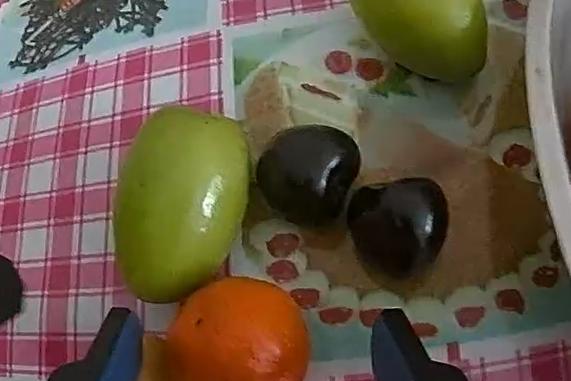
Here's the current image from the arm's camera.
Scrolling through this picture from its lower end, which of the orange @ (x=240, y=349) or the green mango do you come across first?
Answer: the orange
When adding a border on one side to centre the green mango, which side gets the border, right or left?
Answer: left
